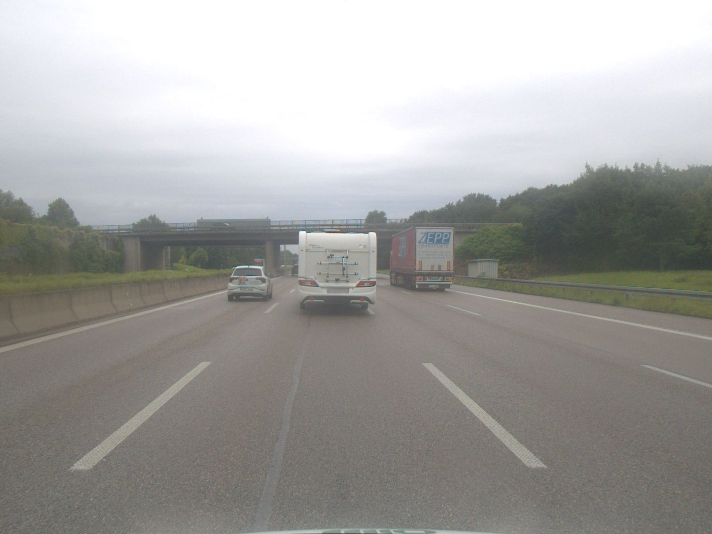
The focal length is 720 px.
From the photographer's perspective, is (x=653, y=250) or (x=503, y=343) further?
(x=653, y=250)

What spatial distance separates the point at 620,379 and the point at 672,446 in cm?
390

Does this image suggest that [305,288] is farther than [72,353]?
Yes

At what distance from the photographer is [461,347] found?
14.0 metres

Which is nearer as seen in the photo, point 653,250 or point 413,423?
point 413,423

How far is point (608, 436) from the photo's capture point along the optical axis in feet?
22.1

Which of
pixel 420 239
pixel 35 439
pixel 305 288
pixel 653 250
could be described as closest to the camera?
pixel 35 439

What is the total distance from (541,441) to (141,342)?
9350 mm

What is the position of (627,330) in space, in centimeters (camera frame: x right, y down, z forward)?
(685, 152, 1828)

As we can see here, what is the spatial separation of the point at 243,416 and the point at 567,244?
7714cm

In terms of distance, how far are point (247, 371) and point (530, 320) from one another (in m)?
13.0

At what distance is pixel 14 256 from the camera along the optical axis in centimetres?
7406

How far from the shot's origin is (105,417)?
23.2 ft

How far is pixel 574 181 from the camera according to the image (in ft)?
263

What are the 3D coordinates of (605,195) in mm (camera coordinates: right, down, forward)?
(26476, -7216, 76846)

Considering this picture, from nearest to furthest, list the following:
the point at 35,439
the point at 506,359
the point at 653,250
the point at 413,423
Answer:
the point at 35,439 < the point at 413,423 < the point at 506,359 < the point at 653,250

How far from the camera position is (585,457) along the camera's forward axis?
5.87 meters

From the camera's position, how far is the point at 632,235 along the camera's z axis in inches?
2654

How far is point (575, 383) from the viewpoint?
980 cm

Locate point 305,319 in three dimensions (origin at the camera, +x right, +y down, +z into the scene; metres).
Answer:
(-1.48, 1.45, 20.89)

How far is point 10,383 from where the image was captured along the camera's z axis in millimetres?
9036

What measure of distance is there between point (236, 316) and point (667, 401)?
15053 mm

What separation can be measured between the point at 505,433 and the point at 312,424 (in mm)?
1837
